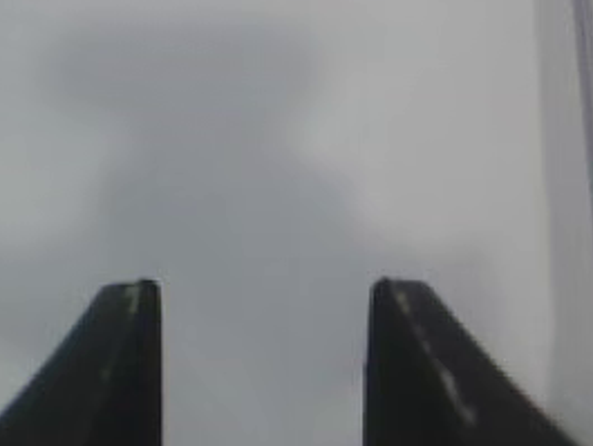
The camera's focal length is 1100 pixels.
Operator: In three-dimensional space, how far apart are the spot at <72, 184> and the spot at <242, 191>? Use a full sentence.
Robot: The straight-line distance between the spot at <72, 184> and the spot at <242, 191> is 5.8cm.
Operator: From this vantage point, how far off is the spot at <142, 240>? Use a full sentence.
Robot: The spot at <142, 240> sits 35.9cm from the camera.
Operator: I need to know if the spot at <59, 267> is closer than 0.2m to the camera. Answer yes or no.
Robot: no
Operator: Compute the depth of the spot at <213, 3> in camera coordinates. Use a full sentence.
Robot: The spot at <213, 3> lies at roughly 41.1cm from the camera.
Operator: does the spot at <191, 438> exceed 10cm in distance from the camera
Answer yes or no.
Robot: yes
